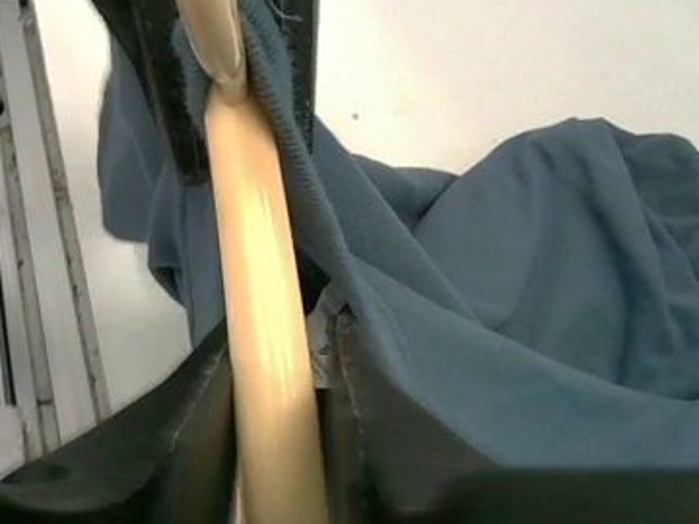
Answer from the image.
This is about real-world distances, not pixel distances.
How far is the point at (x=536, y=243) located from the point at (x=166, y=94)?

Close to 34.3 centimetres.

Which is nearer in depth, the point at (x=536, y=243) or the point at (x=243, y=129)?

The point at (x=243, y=129) is closer.

I want to know how far the point at (x=166, y=94) is from the camera.

14.2 centimetres.

closest to cam between the point at (x=272, y=165) and the point at (x=412, y=111)?

The point at (x=272, y=165) sits closer.

the point at (x=649, y=20) vs the point at (x=61, y=65), which is further away

The point at (x=649, y=20) is farther.

